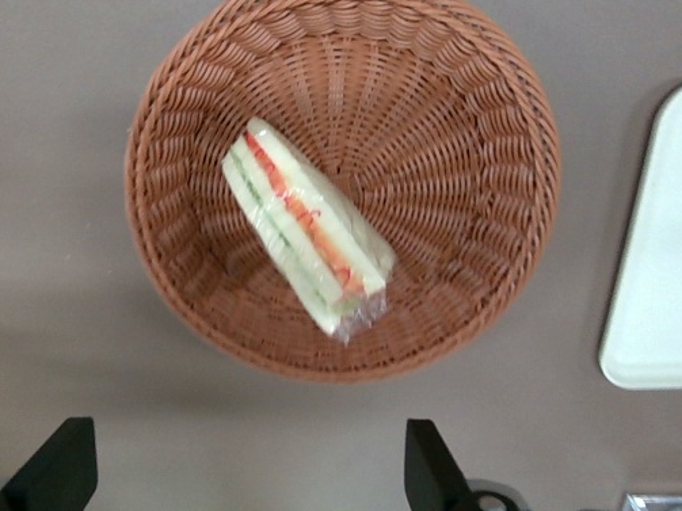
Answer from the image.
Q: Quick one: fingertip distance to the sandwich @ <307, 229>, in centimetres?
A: 17.5 centimetres
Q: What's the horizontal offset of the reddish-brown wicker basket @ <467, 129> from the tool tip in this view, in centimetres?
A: Right by 13.6 centimetres
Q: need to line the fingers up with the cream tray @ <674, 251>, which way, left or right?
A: Right
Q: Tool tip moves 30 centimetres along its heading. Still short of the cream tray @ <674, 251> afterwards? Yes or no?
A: No
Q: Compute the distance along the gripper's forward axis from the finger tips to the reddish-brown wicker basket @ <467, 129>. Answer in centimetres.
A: 22.9 centimetres
